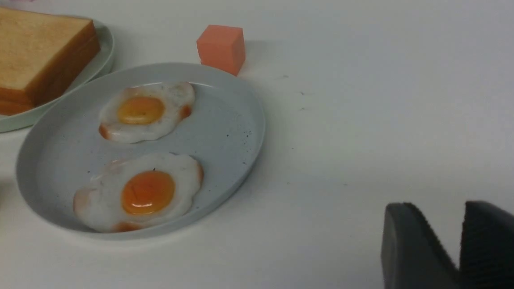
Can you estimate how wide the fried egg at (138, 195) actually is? 9.0 cm
